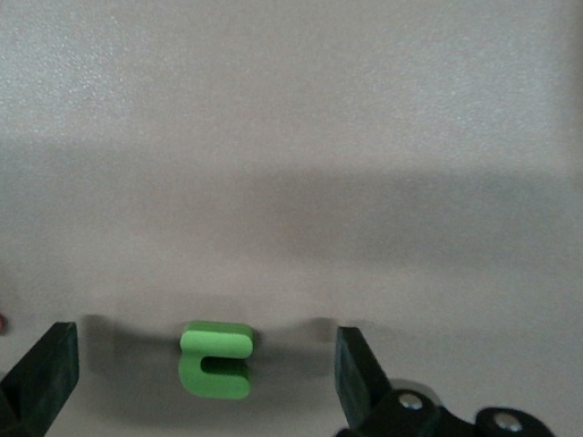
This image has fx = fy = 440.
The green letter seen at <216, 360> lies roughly 13 mm from the fingertips.
